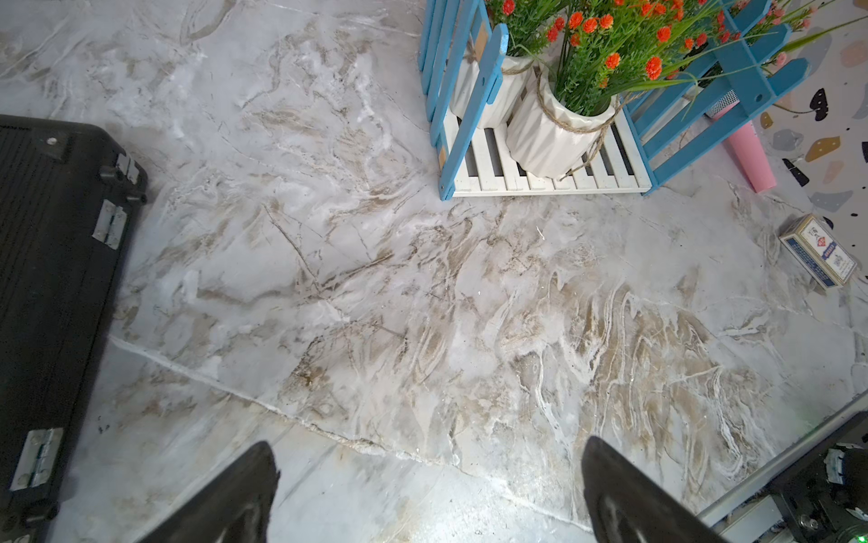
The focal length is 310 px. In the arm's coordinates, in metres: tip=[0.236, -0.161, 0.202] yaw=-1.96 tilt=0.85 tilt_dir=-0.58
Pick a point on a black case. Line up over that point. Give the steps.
Black case: pixel (70, 195)
Going straight down, the gripper lands at: (384, 424)
Offset right in the image ≈ -0.236 m
Offset up in the image ≈ 0.148 m
Image right, in the arm's axes = (cos(yaw), sin(yaw)) = (cos(-1.96), sin(-1.96)) = (-0.379, -0.925)
Image up, in the arm's axes = (-sin(yaw), cos(yaw)) = (0.925, -0.379)
Move = offset right × image right + offset up × image up = -0.236 × (-0.379, -0.925) + 0.148 × (0.925, -0.379) = (0.226, 0.162) m
New position = tip + move = (0.236, -0.161) + (0.226, 0.162) = (0.462, 0.001) m
Length of the move = √(0.226² + 0.162²) = 0.278 m
Already lined up (within 0.02 m)? 0.278 ≥ 0.02, so no
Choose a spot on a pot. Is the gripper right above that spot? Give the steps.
Pot: pixel (547, 148)
Going straight down, the gripper lands at: (384, 424)
Offset right in the image ≈ 0.151 m
Offset up in the image ≈ 0.248 m
Image right, in the arm's axes = (cos(yaw), sin(yaw)) = (cos(-1.96), sin(-1.96)) = (-0.379, -0.925)
Image up, in the arm's axes = (-sin(yaw), cos(yaw)) = (0.925, -0.379)
Move = offset right × image right + offset up × image up = 0.151 × (-0.379, -0.925) + 0.248 × (0.925, -0.379) = (0.172, -0.234) m
New position = tip + move = (0.236, -0.161) + (0.172, -0.234) = (0.408, -0.395) m
Length of the move = √(0.172² + (-0.234)²) = 0.290 m
Lined up (within 0.02 m)? 0.290 ≥ 0.02, so no
